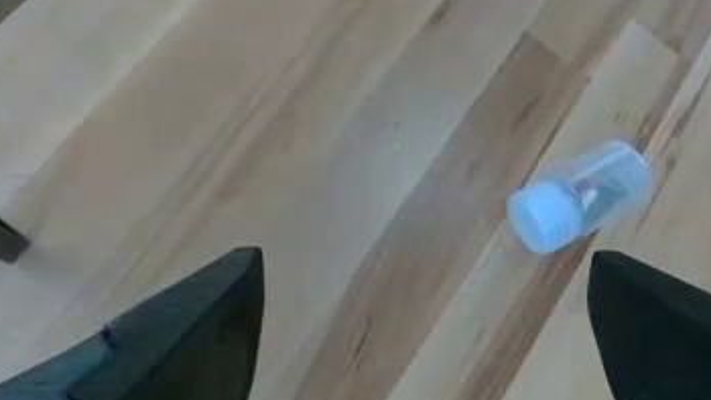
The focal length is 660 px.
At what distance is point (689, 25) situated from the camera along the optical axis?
0.36 metres

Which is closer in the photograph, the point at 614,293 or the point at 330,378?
the point at 614,293

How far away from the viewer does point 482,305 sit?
0.31m

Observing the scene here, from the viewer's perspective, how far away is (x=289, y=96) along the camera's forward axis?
0.31 metres

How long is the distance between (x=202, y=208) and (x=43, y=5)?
0.12 meters

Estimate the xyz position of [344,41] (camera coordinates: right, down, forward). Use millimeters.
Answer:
(-5, -78, 321)

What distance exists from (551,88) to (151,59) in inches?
7.82

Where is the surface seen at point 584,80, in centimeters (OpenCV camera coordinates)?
(12.1, -6.4, 34.2)

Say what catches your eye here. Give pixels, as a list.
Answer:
- clear bottle (579, 193)

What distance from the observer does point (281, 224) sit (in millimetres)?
299

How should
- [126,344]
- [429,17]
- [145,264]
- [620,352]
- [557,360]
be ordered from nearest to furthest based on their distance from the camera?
[126,344], [620,352], [145,264], [557,360], [429,17]

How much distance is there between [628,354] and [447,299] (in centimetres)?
21.4

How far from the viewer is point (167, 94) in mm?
300

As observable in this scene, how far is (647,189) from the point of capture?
305 millimetres

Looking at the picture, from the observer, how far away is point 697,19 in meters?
0.36

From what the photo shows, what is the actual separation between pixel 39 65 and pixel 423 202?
183 millimetres

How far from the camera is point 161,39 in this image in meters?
0.30

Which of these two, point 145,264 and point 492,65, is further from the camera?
point 492,65
